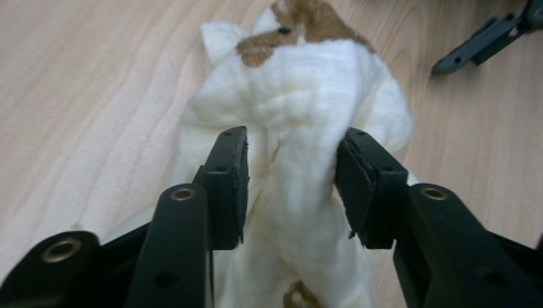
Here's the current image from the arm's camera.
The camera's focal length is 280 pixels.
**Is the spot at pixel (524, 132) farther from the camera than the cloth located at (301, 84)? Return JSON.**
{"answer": true}

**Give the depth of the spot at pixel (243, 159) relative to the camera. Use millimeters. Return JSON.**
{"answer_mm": 92}

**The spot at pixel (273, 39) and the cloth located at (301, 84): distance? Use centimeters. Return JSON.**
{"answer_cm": 2.4}

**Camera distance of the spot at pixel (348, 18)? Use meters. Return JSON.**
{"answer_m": 0.179}

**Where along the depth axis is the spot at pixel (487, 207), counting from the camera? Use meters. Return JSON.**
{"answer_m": 0.148}

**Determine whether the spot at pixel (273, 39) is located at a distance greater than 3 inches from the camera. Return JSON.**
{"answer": true}

